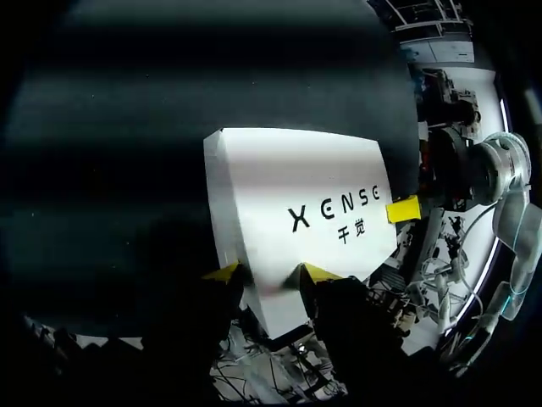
If I'm looking through this camera, how far away is the surface at <259, 106>? I need it in cm.
Answer:
14.6 centimeters.
Where along the depth axis is the surface at <317, 263>, counting from the camera? I need it in cm.
Answer:
11.6 centimeters.
What's the distance from my viewpoint to the surface at <163, 123>? I need it in cm.
Answer:
10.9 centimeters.
